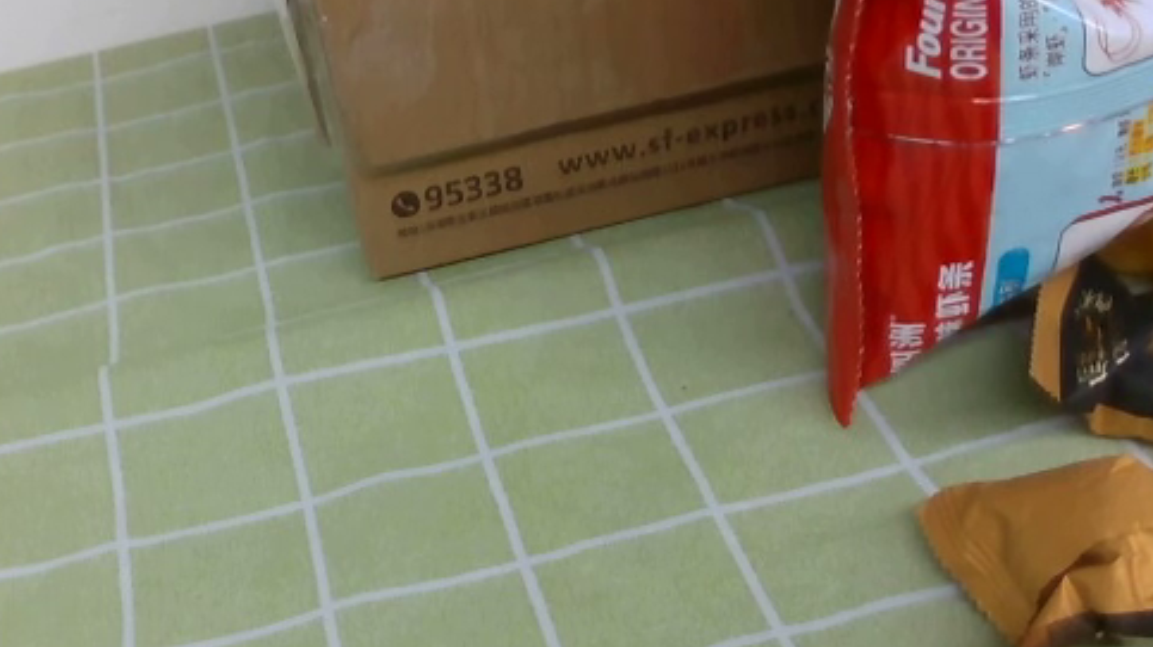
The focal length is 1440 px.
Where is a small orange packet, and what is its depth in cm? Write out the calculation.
Pixel: (1075, 545)
Opposite edges: (1054, 468), (1078, 643)
Size in pixels = √((1078 - 1054)² + (643 - 468)²) = 177 px
Real size ≈ 3.7 cm
Distance from the camera = focal length · real size / size in pixels = 1440 · 3.7 / 177 = 30.1 cm
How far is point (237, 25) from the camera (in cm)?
59.9
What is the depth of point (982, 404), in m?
0.362
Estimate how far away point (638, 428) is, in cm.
37.4
